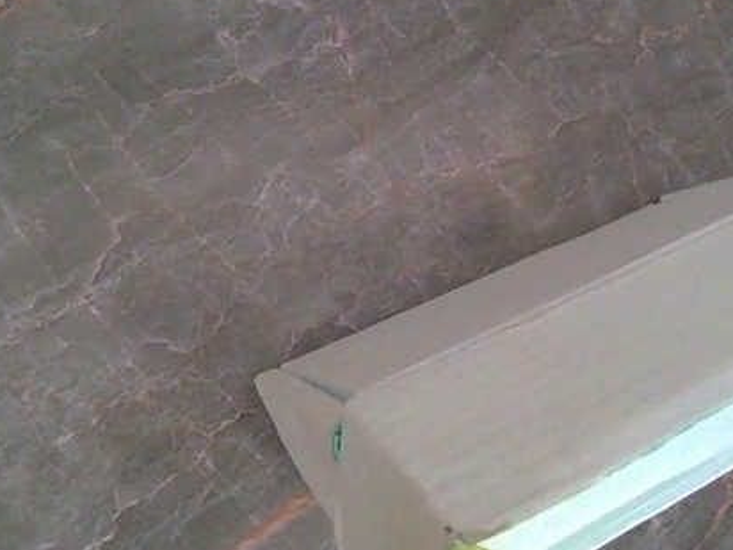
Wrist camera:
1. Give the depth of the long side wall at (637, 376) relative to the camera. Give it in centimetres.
9.0 cm.
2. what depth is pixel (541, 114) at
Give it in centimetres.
It's 23.6 cm away.
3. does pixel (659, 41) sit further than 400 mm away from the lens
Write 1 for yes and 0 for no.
0
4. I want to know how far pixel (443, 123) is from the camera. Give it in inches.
It's about 9.0 in away.
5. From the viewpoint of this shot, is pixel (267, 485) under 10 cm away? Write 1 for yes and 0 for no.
0
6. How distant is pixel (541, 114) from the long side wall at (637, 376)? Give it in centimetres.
Roughly 16.2 cm.
